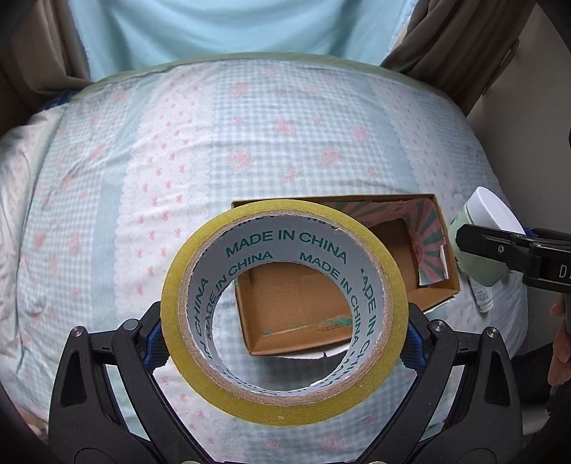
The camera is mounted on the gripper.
Using depth, how far is the point at (412, 101) from the point at (241, 89)? Report lengths in inches.
=> Roughly 20.2 in in a straight line.
I want to know how far the open cardboard box seen at (450, 264) is from the point at (228, 81). Report lengths in inches.
=> I get 23.7 in.
Of the yellow tape roll seen at (200, 285) and the open cardboard box seen at (450, 264), which is a longer way from the camera?
=> The open cardboard box is further.
What's the depth to the point at (126, 328)? Report lengths in inches.
=> Approximately 2.5 in.
Depth reading at the point at (184, 205)? Report lengths in inches.
=> 13.3 in from the camera.
From where this photo was taken, how far away is the point at (412, 101)? Report lengths in inches.
=> Roughly 21.1 in from the viewpoint.
Find the distance between the point at (347, 251) and the camera. Report lengths in inches.
=> I'd say 4.0 in.
